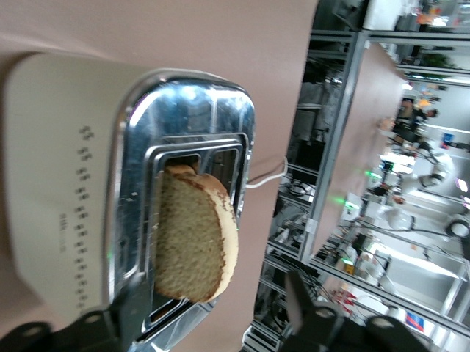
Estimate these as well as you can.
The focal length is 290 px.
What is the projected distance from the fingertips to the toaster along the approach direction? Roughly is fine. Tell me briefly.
That'd be 0.01 m.
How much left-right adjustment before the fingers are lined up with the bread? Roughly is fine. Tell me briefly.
Roughly 0.02 m left for the bread.
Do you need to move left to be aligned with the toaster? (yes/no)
Yes
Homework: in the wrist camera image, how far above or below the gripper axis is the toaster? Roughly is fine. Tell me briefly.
0.09 m up in the tool frame.
